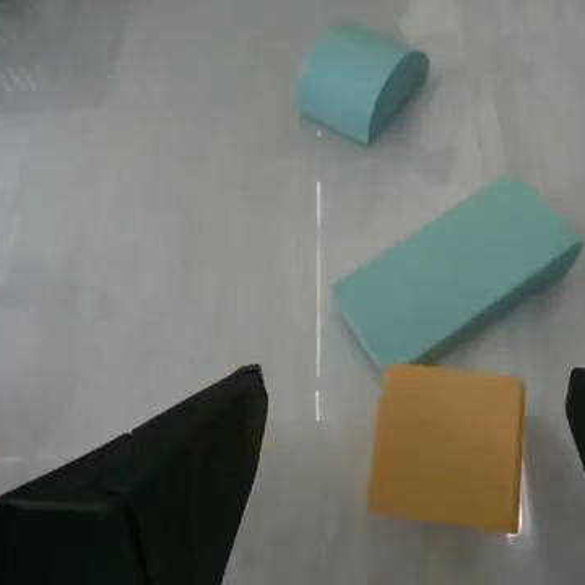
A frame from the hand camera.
Query: If this photo were cropped to just its right half, would most of the teal bar survive the crop?
Result: yes
Query: Is the teal bar's center x pixel coordinate less than the teal half-round block seen at (359, 82)'s?
Result: no
Query: If the orange cube seen at (447, 447) were slid straight toward the teal half-round block seen at (359, 82), would it move right or left across the image?
Result: left
Query: Suppose a lens blur is added that grows stronger with distance from the camera. Which of the orange cube seen at (447, 447) or the teal half-round block seen at (359, 82) would be more blurred?
Result: the teal half-round block
